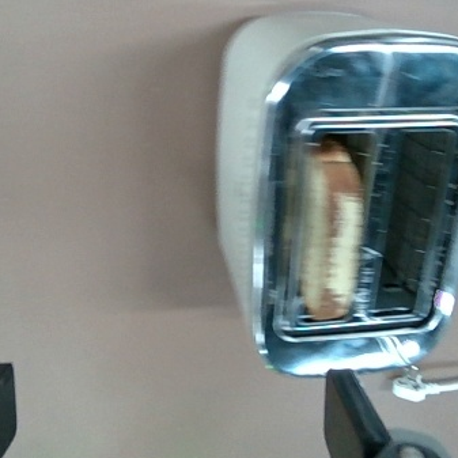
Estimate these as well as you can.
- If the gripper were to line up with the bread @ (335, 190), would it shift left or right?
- Pretty sure it's right.
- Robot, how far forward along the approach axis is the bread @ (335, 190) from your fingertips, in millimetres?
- Approximately 136 mm.
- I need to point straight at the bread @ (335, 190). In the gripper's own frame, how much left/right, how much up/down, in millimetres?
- The gripper should go 82 mm to the right and 42 mm up.
